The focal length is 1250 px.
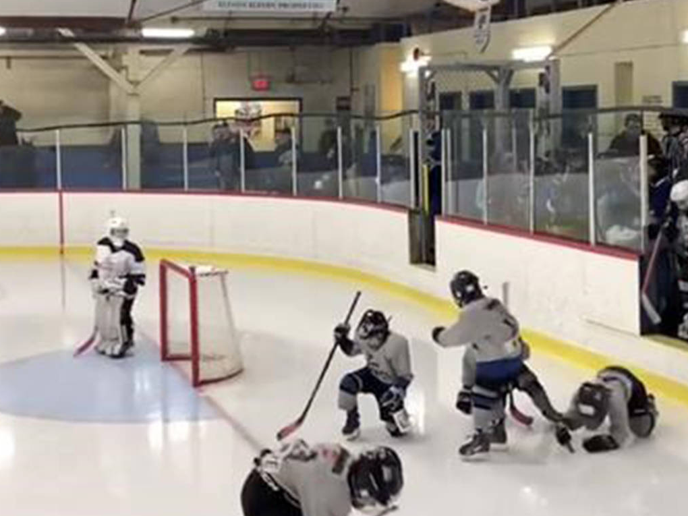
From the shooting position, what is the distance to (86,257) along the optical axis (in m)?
15.6

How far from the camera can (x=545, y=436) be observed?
685 cm

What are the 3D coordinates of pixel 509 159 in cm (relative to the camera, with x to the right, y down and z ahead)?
(135, -80, 1013)

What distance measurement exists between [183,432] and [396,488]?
12.6ft

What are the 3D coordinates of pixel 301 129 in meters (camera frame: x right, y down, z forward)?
(-0.50, -1.49, 14.54)

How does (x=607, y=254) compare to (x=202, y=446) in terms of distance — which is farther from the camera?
(x=607, y=254)

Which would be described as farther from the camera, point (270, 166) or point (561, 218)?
point (270, 166)

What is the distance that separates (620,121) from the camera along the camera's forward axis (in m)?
8.69

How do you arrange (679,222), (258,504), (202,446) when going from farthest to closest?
1. (679,222)
2. (202,446)
3. (258,504)

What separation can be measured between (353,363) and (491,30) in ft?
29.0

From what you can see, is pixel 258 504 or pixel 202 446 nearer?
pixel 258 504

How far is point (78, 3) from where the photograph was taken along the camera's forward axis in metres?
17.7

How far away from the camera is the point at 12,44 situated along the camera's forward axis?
795 inches

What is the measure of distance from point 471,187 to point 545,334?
2.15m

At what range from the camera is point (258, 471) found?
13.1 ft

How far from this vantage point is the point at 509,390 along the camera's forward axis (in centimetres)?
650

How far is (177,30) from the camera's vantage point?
1908cm

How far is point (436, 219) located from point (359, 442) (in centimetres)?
486

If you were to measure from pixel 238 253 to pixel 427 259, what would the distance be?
371cm

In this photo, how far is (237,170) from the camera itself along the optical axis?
1535cm

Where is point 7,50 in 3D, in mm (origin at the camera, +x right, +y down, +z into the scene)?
(-5576, -3439, 20749)

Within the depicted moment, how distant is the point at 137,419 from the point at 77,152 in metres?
9.42

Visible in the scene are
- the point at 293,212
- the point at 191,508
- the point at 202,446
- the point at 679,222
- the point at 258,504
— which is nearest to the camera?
the point at 258,504
